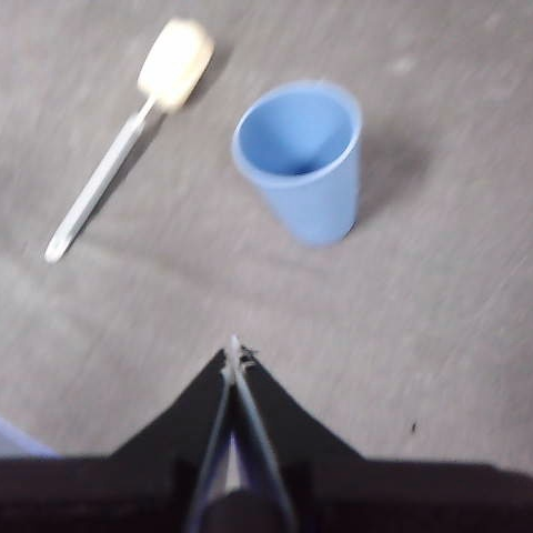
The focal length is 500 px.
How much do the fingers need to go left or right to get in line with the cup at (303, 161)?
Right: 0.057 metres
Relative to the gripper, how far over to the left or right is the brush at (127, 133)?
Left: 0.108 metres
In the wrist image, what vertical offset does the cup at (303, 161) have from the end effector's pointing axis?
Up: 0.004 metres
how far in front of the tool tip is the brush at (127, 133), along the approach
About 0.409 metres
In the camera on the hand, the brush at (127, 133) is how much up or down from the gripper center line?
Up: 0.012 metres
